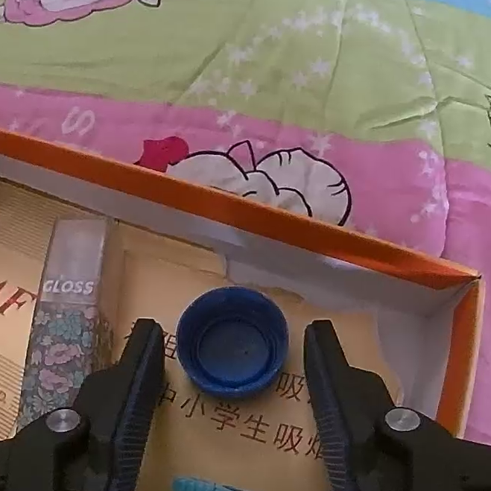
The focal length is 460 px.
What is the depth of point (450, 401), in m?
0.097
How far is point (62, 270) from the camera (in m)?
0.123
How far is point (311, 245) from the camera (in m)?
0.123
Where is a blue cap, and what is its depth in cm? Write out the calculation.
Position in the image: (231, 336)
Edge pixels: (231, 286), (231, 398)
Size in pixels = 398 - 286 = 112 px
Actual size ≈ 3.1 cm
Depth = focal length · actual size / size in pixels = 460 · 3.1 / 112 = 12.7 cm
